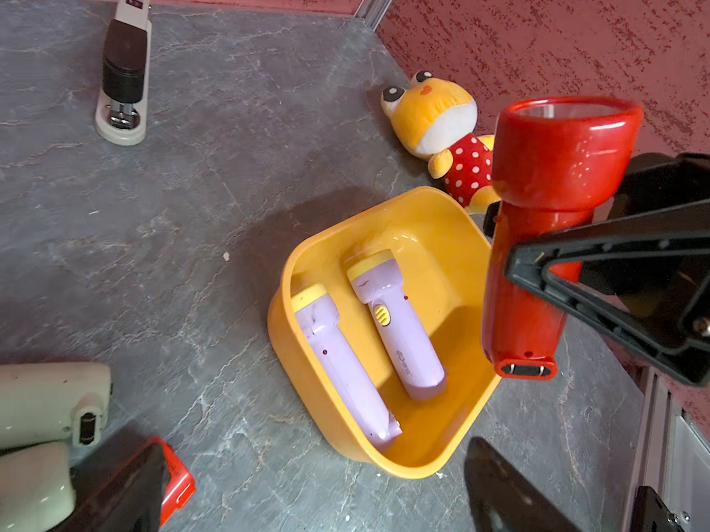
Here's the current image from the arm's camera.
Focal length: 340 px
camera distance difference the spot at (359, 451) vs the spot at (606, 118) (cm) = 8.2
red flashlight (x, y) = (554, 171)
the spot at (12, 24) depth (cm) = 24.9
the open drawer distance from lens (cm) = Not in view
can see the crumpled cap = No
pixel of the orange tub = (364, 220)
